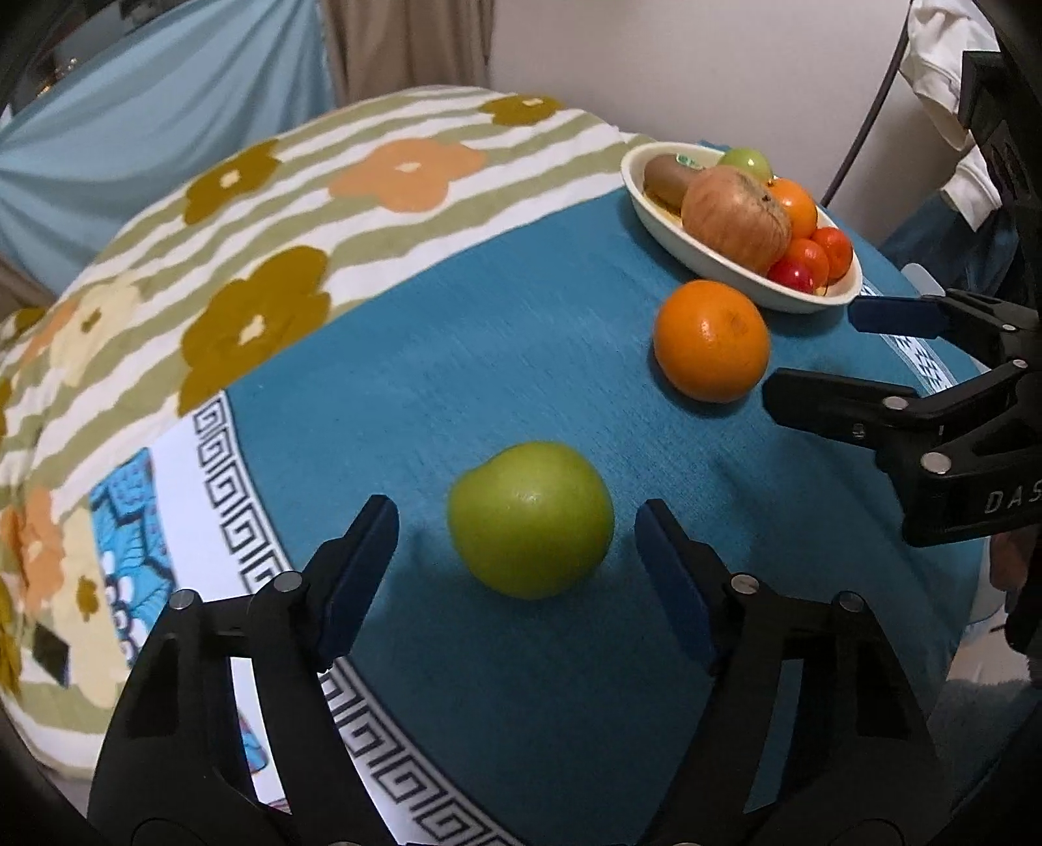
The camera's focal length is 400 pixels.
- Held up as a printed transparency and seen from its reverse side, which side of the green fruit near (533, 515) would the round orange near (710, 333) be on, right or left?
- Left.
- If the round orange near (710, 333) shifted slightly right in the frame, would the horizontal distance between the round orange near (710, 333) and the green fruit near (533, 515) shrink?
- No.
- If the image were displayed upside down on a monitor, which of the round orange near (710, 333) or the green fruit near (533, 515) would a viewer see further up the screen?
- The green fruit.
